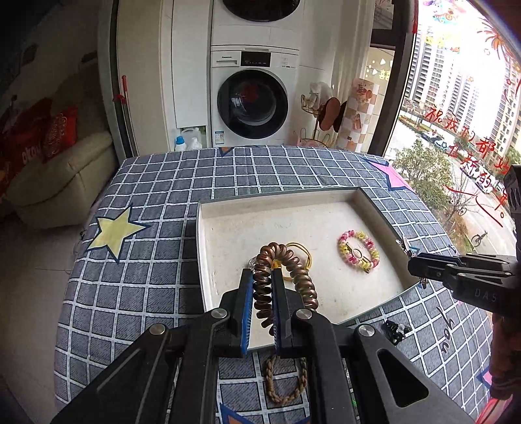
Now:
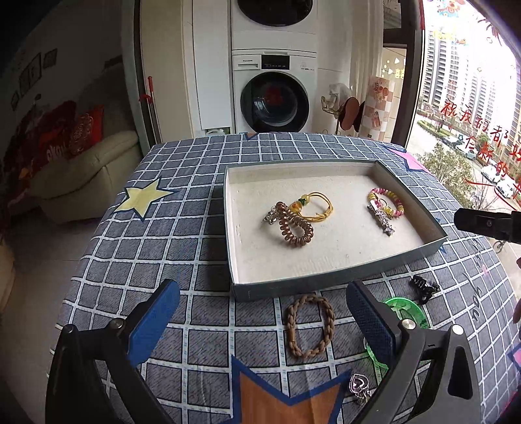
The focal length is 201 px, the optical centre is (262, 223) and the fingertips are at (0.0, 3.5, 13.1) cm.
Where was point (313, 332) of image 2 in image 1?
[289, 381]
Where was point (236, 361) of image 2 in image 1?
[224, 407]
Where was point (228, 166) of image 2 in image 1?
[201, 195]
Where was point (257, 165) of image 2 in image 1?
[231, 200]
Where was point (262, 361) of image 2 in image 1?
[246, 406]
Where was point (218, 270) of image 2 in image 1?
[197, 324]
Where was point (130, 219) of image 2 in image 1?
[105, 259]
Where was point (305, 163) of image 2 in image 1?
[283, 195]
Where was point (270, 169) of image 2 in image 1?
[245, 203]
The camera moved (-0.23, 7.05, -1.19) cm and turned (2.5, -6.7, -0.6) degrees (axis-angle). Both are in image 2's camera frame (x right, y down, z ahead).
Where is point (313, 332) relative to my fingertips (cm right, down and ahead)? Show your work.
In image 1: (289, 381)
Lens distortion: too large to triangulate
Estimated depth ~ 15.9 cm
Right of the camera ~ 4.6 cm
Down from the camera ~ 9.9 cm
Offset = (right, down, depth) - fingertips = (4.6, 9.9, 15.9) - (0.0, 3.5, 13.1) = (4.6, 6.4, 2.8) cm
Between the fingers? no
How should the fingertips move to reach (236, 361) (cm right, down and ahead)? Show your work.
In image 1: (224, 407)
Lens distortion: too large to triangulate
Estimated depth ~ 14.1 cm
Right of the camera ~ -2.2 cm
Down from the camera ~ 11.7 cm
Offset = (right, down, depth) - fingertips = (-2.2, 11.7, 14.1) - (0.0, 3.5, 13.1) = (-2.2, 8.2, 1.0) cm
Between the fingers? no
